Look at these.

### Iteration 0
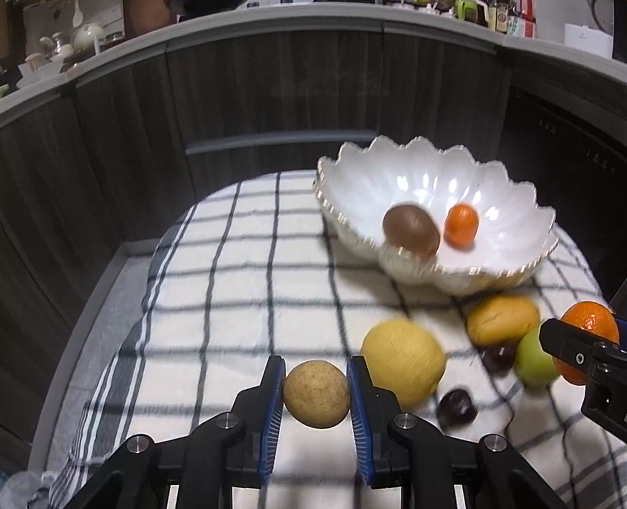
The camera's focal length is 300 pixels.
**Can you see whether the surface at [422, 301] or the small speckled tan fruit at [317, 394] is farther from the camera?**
The surface at [422, 301].


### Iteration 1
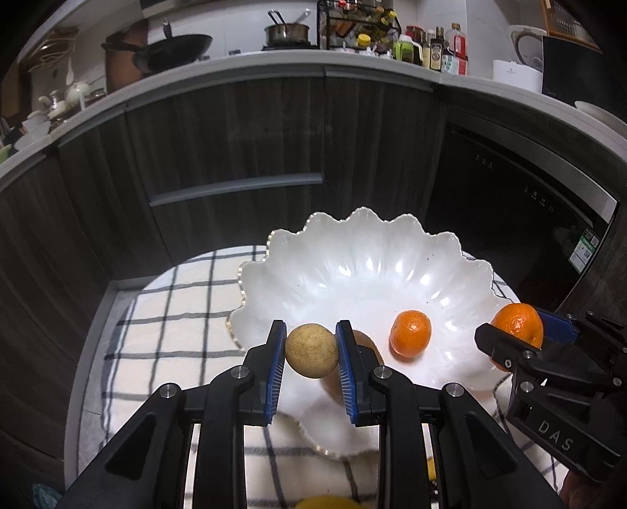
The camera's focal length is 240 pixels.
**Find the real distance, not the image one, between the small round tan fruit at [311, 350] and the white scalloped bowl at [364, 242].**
233 mm.

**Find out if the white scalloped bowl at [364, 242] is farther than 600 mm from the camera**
No.

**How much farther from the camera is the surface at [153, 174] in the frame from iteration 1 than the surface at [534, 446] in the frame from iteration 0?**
459 mm.

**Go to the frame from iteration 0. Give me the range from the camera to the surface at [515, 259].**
286 mm.

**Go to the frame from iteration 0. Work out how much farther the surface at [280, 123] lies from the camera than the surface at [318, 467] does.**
660 mm.

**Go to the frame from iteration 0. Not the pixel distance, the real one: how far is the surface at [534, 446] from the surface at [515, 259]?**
207 mm.

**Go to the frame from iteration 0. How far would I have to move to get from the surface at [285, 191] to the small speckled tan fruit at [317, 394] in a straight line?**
372 mm.

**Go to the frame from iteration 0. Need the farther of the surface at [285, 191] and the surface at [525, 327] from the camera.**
The surface at [285, 191].

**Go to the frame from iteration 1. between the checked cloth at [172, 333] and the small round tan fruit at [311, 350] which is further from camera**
The checked cloth.

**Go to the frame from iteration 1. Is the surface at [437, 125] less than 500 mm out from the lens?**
No.

